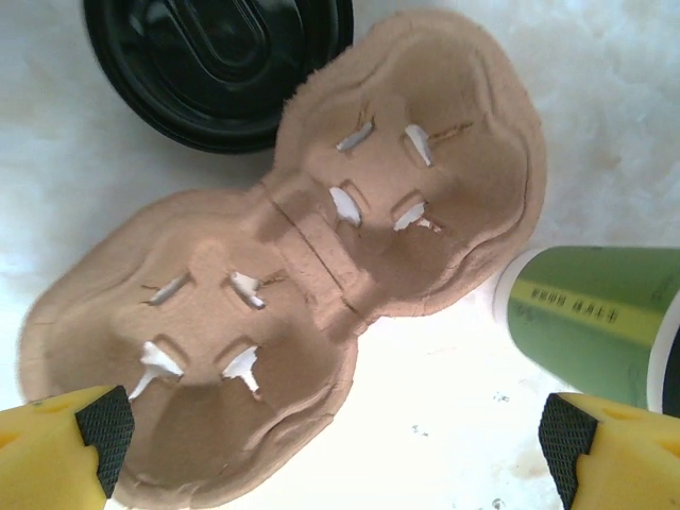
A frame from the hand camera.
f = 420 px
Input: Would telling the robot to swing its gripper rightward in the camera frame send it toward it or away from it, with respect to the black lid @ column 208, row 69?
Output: Away from it.
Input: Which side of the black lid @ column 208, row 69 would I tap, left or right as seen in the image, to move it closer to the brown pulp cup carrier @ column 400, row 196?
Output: Left.
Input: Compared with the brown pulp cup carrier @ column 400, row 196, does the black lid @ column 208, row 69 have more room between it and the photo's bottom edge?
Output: Yes.
